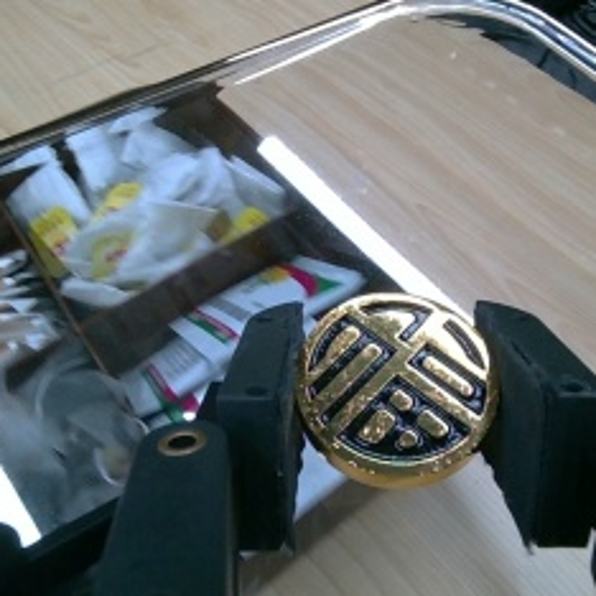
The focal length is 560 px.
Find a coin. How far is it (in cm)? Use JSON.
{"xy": [396, 375], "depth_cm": 8.9}
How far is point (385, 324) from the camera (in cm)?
9.4
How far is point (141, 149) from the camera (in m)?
0.316
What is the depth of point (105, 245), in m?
0.268
